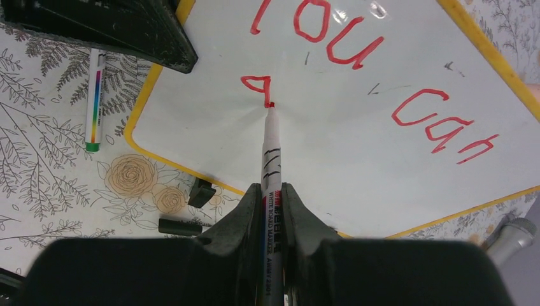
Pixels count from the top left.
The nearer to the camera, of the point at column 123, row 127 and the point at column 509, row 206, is the point at column 123, row 127.
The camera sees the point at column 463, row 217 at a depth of 47.4 cm.
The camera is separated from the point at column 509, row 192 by 24.0 cm.
